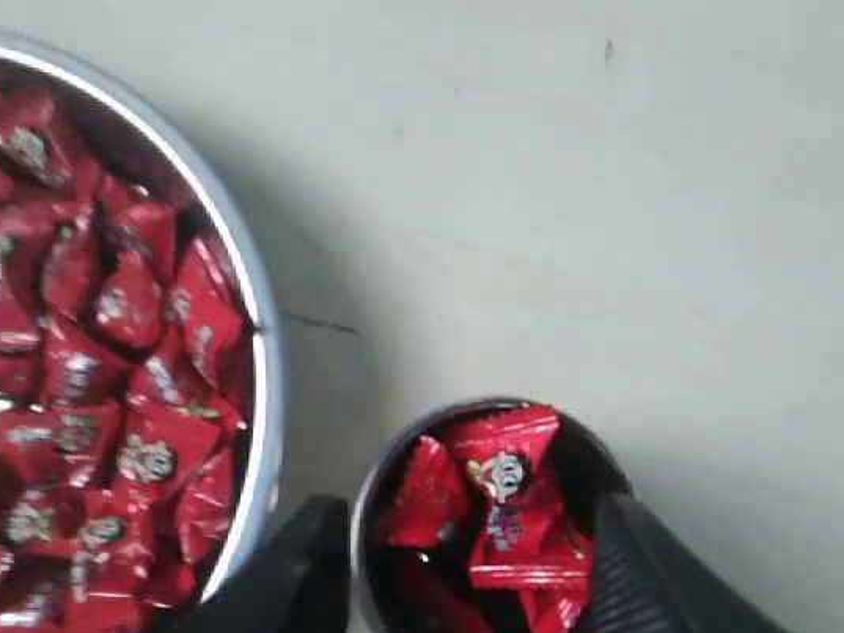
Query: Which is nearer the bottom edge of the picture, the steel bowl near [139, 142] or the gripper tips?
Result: The gripper tips are closer to the bottom edge than the steel bowl near [139, 142].
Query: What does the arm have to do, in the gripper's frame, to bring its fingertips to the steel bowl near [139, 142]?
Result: I'd say 0.10 m to the left, 0.05 m up and 0.14 m forward.
